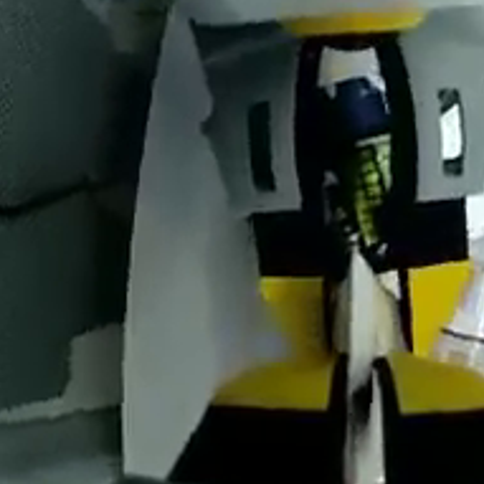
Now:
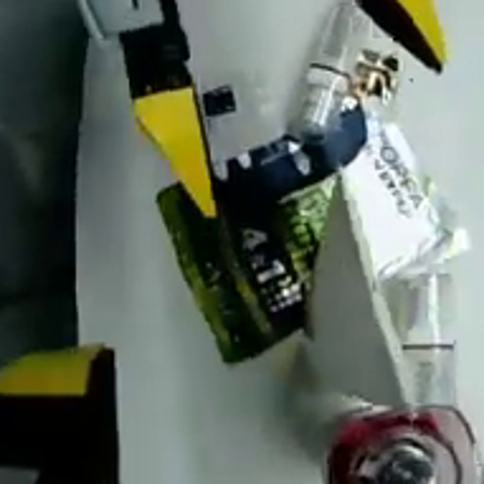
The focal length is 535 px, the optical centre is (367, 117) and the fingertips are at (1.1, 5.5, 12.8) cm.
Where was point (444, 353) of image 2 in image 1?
[482, 347]
